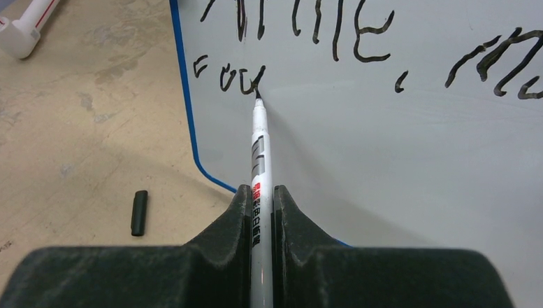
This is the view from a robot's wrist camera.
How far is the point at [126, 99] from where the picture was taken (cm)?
36.0
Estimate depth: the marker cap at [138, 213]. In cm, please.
27.7
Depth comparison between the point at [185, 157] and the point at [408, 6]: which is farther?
point at [185, 157]
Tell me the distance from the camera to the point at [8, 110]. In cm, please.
37.4
